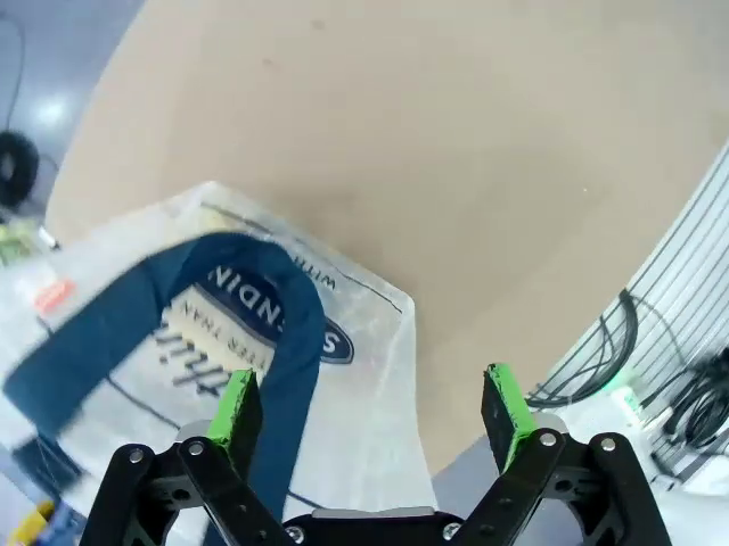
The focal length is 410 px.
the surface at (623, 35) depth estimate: 0.298 meters.
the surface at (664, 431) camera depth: 0.590 meters.
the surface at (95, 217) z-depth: 0.411 meters.
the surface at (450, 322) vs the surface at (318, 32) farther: The surface at (450, 322).
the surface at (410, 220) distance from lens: 0.383 meters.
